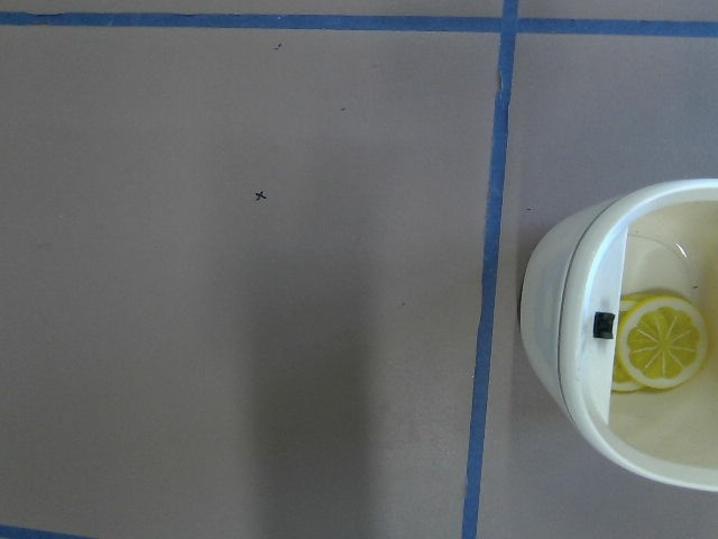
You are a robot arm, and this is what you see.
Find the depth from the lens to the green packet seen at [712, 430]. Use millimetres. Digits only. no green packet visible
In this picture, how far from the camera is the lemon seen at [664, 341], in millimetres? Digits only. 343
